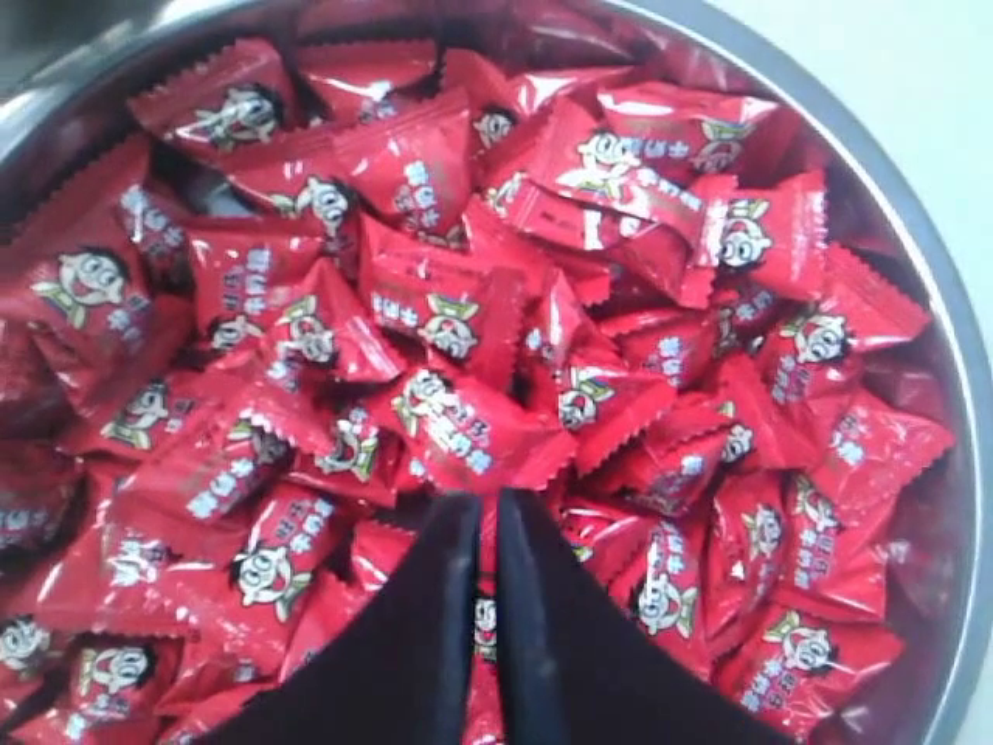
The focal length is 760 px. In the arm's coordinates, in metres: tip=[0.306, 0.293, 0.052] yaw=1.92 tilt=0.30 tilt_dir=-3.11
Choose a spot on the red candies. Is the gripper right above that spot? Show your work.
Red candies: pixel (450, 326)
Spot straight below the gripper: (472, 486)
Offset right in the image: about -0.005 m
Offset up in the image: about 0.033 m
Image right, in the arm's axes = (cos(yaw), sin(yaw)) = (cos(1.92), sin(1.92)) = (-0.342, 0.940)
Image up, in the arm's axes = (-sin(yaw), cos(yaw)) = (-0.940, -0.342)
Move = offset right * image right + offset up * image up = -0.005 * (-0.342, 0.940) + 0.033 * (-0.940, -0.342) = (-0.029, -0.016) m
Target = tip + move = (0.306, 0.293) + (-0.029, -0.016) = (0.277, 0.277) m
Length of the move = sqrt((-0.029)^2 + (-0.016)^2) = 0.033 m
Lined up (within 0.02 m)? 0.033 >= 0.02, so no
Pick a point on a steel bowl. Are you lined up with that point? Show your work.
Steel bowl: pixel (939, 326)
Spot straight below the gripper: (472, 486)
Offset right in the image: about 0.099 m
Offset up in the image: about 0.034 m
Image right, in the arm's axes = (cos(yaw), sin(yaw)) = (cos(1.92), sin(1.92)) = (-0.342, 0.940)
Image up, in the arm's axes = (-sin(yaw), cos(yaw)) = (-0.940, -0.342)
Move = offset right * image right + offset up * image up = 0.099 * (-0.342, 0.940) + 0.034 * (-0.940, -0.342) = (-0.066, 0.081) m
Target = tip + move = (0.306, 0.293) + (-0.066, 0.081) = (0.240, 0.374) m
Length of the move = sqrt((-0.066)^2 + 0.081^2) = 0.104 m
Lined up (within 0.02 m)? 0.104 >= 0.02, so no
